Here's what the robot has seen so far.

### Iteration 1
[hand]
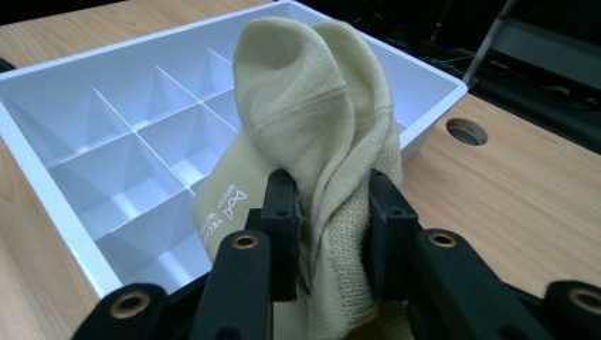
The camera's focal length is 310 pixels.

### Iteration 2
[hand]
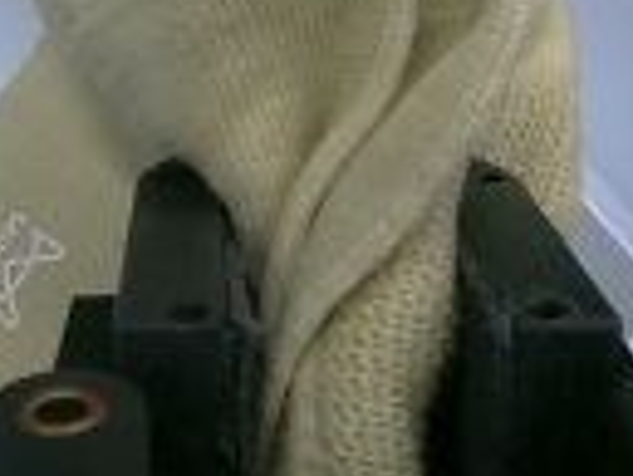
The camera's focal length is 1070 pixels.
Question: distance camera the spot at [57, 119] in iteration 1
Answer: 25.6 cm

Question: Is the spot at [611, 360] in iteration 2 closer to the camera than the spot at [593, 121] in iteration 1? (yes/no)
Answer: yes

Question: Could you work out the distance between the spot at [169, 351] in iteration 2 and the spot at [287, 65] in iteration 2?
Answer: 2.5 cm

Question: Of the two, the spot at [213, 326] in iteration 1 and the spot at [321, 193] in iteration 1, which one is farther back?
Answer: the spot at [321, 193] in iteration 1

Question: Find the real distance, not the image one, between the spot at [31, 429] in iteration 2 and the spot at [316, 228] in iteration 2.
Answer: 2.8 cm

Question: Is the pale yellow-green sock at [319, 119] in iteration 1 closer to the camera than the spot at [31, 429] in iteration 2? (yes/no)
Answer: no

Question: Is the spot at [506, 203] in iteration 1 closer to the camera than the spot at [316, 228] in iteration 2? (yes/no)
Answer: no

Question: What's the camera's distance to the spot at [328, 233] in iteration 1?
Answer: 8.1 cm

